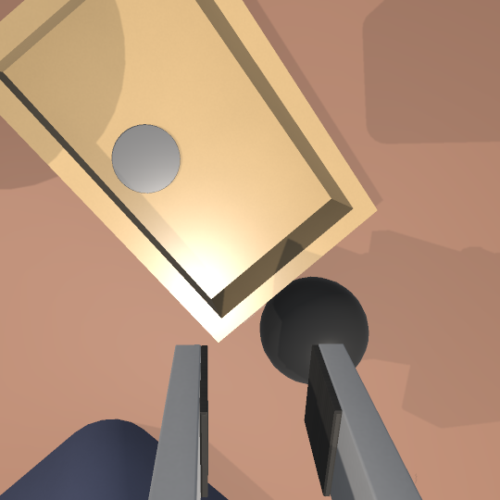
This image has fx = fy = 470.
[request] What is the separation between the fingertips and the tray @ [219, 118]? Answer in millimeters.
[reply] 107 mm.
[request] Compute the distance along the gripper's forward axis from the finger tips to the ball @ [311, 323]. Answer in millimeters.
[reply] 64 mm.
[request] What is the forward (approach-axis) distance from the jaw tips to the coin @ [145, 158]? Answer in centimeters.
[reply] 9.0 cm.
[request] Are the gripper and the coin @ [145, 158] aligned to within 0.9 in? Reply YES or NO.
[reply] NO.
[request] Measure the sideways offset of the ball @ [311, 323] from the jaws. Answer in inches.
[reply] 1.0 in to the right.
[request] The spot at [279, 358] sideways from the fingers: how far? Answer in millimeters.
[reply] 16 mm to the right.
